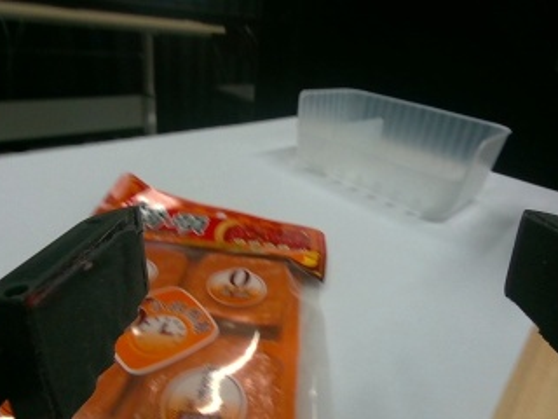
[INFO] the packet at (210,306) depth from viewpoint: 213 mm.
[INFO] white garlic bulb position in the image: No white garlic bulb in view.
